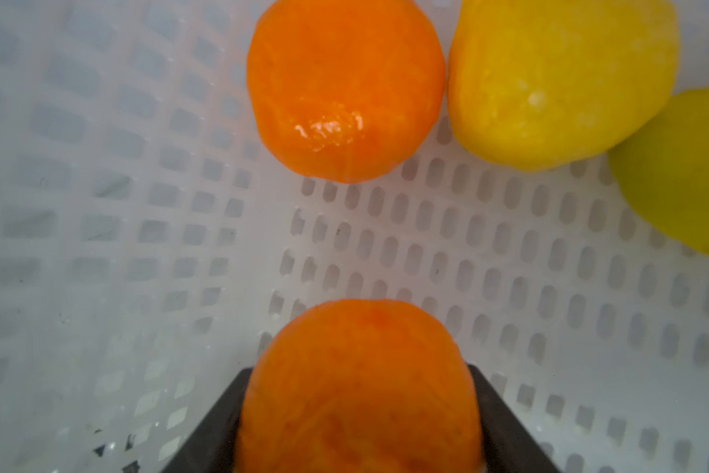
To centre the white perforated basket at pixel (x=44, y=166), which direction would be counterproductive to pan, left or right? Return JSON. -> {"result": "right"}
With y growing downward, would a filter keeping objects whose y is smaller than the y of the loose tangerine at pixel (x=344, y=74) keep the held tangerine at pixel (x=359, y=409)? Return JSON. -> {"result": "no"}
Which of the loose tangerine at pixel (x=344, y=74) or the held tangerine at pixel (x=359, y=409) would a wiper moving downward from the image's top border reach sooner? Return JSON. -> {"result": "the loose tangerine"}
